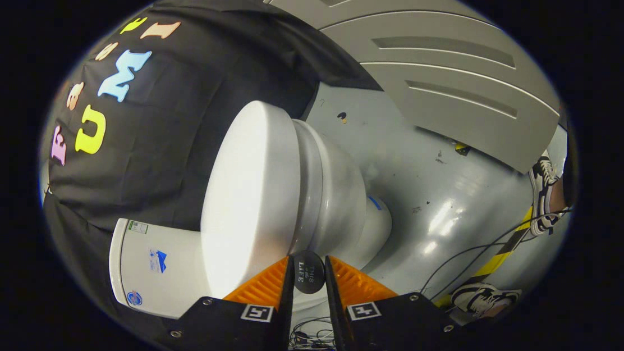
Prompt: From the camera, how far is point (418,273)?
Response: ~360 mm

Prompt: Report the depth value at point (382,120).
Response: ~576 mm

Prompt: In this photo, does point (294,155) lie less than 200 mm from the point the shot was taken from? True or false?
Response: true

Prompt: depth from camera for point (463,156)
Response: ~362 mm

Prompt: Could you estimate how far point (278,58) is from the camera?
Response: ~810 mm

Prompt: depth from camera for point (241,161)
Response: ~194 mm

